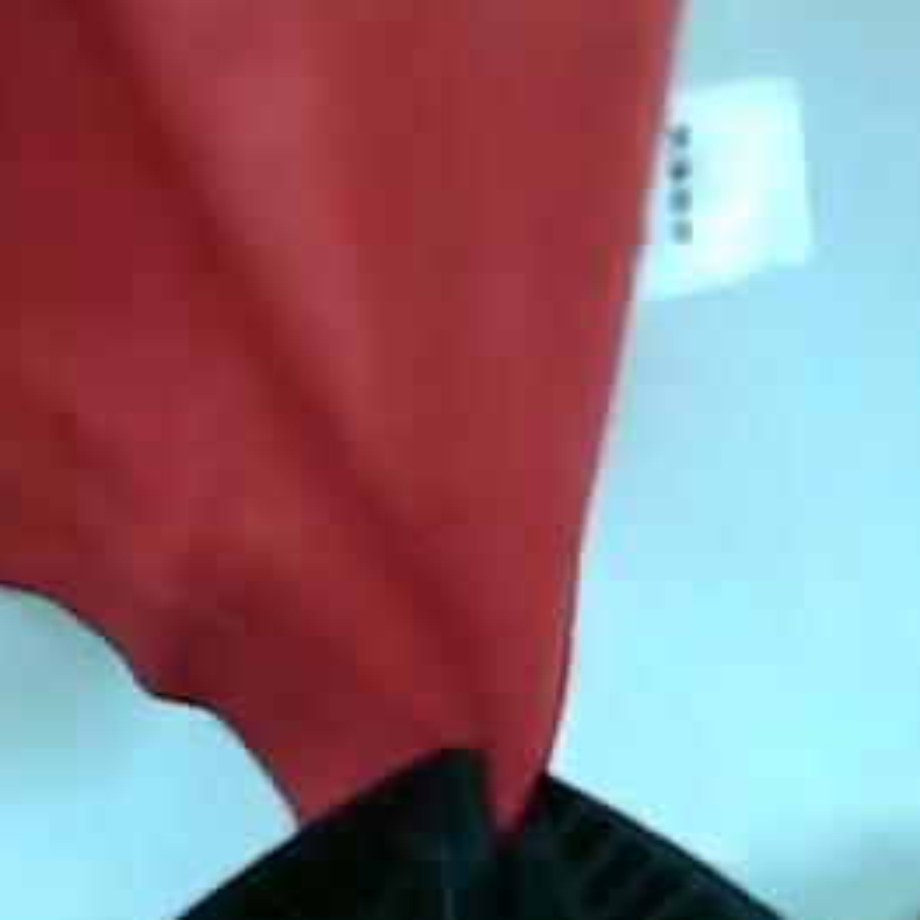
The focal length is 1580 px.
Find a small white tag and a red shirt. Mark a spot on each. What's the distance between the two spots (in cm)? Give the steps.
Small white tag: pixel (718, 183), depth ≈ 15.6 cm
Red shirt: pixel (96, 162), depth ≈ 14.3 cm
Offset across the image ≈ 5.7 cm
Depth offset = 15.6 - 14.3 = 1.3 cm
Distance = √(offset across the image² + depth offset²) = √(5.7² + 1.3²) = 5.8 cm
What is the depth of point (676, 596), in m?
0.179
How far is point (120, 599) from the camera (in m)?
0.160
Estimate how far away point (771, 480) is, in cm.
17.3
